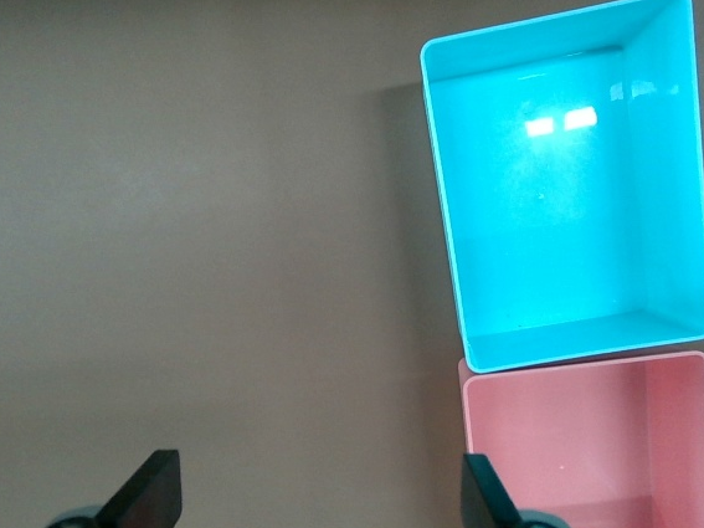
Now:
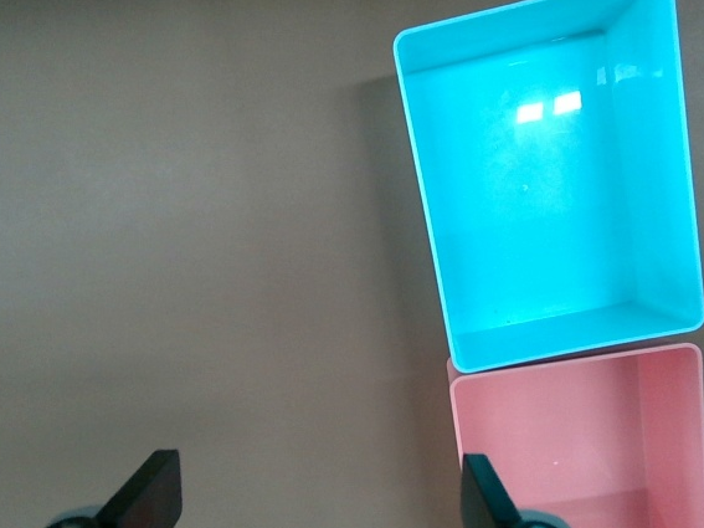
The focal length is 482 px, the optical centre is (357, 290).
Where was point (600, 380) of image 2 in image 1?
[609, 385]
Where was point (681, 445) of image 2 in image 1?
[687, 451]
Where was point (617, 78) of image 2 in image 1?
[633, 94]
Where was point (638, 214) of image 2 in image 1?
[651, 225]
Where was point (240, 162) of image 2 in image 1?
[265, 162]
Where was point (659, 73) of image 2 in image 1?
[675, 90]
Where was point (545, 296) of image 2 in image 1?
[557, 302]
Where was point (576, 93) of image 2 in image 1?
[590, 108]
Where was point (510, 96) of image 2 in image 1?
[529, 107]
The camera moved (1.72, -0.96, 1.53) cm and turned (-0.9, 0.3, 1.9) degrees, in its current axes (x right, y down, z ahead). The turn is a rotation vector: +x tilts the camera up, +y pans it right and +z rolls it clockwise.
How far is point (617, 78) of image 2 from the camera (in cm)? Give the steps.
Same point in image 1: (633, 94)
Lens distortion: small
Corrected for the turn = (633, 94) rotated by (0.9, -0.3, -1.9) degrees = (625, 77)
Parallax in x = 625 − 617 = 8 px, too small to triangulate
Estimated depth ≈ 50.2 cm
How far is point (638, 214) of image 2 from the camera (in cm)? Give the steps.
Same point in image 1: (651, 225)
Lens distortion: small
Corrected for the turn = (651, 225) rotated by (0.9, -0.3, -1.9) degrees = (646, 208)
Parallax in x = 646 − 638 = 8 px, too small to triangulate
Estimated depth ≈ 51.4 cm
